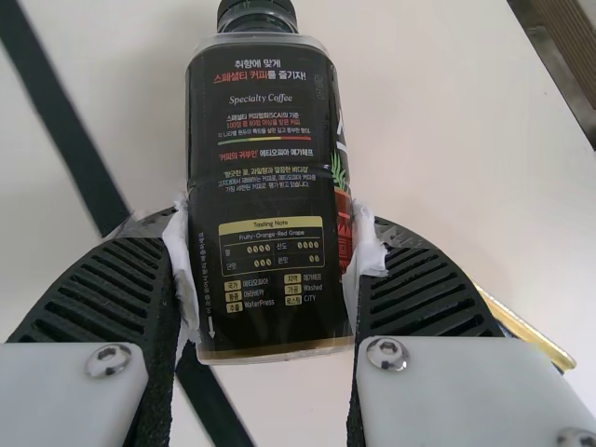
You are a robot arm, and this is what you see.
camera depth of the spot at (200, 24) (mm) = 222
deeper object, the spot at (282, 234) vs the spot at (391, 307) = spot at (282, 234)
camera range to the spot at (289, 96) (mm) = 112
